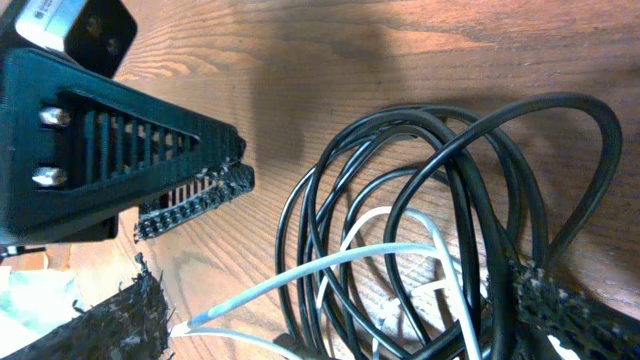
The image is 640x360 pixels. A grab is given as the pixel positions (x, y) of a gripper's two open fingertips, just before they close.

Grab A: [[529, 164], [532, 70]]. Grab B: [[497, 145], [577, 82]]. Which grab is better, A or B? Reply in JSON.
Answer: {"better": "A", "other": "slips"}

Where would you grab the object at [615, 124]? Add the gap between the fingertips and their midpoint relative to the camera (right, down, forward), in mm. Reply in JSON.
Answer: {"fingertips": [[513, 82], [558, 152]], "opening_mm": 33, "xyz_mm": [84, -24, 124]}

